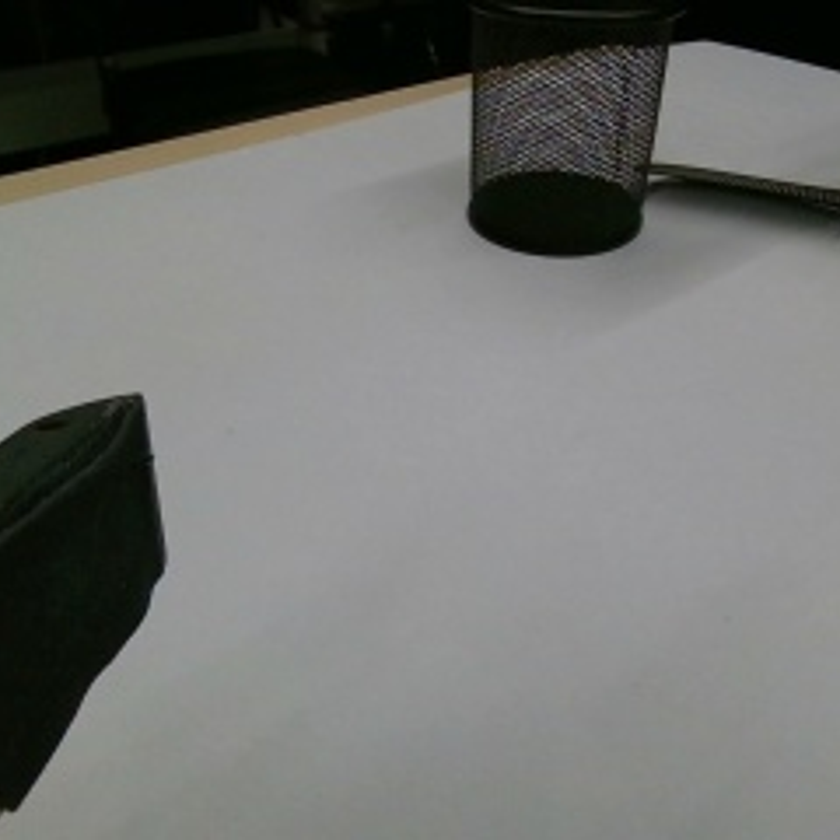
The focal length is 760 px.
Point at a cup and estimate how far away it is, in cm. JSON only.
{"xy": [565, 54], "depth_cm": 28.8}
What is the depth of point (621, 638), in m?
0.184
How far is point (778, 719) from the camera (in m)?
0.168
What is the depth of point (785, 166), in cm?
43.8
